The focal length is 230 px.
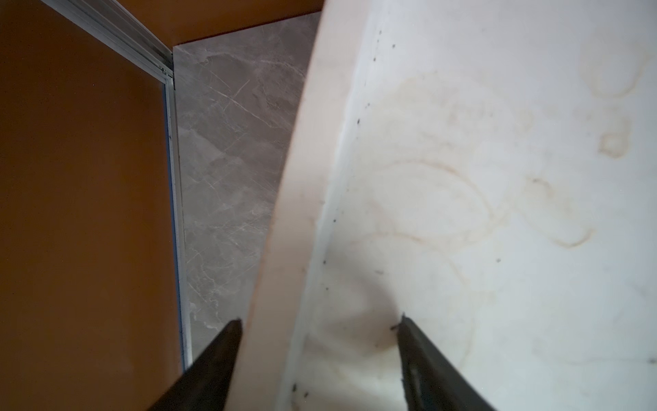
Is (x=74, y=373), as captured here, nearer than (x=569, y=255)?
No

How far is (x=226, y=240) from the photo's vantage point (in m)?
0.373

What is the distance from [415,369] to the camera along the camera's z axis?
3.11 inches

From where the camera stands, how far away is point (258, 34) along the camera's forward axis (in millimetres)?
385

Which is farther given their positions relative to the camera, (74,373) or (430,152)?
(74,373)

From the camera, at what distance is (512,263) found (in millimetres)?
94

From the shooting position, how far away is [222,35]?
39.5 cm

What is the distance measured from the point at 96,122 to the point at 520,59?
1.487 feet

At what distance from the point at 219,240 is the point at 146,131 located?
8.40 inches

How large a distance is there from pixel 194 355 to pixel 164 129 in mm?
367

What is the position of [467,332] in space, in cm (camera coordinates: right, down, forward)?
(5.9, 5.0, 9.4)

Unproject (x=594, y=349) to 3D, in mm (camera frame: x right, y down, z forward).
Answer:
(110, 56, 93)

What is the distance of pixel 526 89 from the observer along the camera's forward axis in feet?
0.312

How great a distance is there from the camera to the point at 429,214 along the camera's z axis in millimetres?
96

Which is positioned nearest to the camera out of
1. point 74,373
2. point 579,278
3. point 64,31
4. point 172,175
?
point 579,278

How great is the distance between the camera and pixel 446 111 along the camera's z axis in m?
0.097
